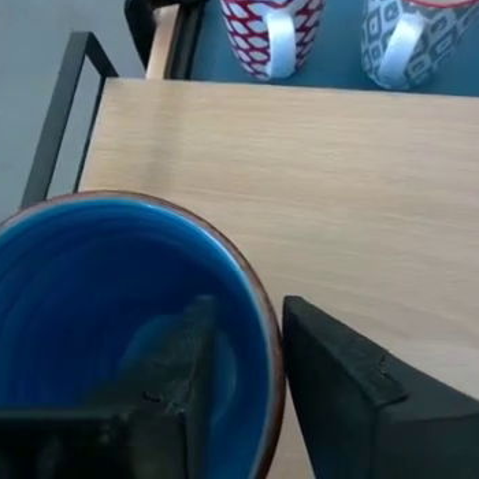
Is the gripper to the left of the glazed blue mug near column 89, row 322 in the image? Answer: no
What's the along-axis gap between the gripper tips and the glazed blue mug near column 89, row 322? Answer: ~2.1 cm
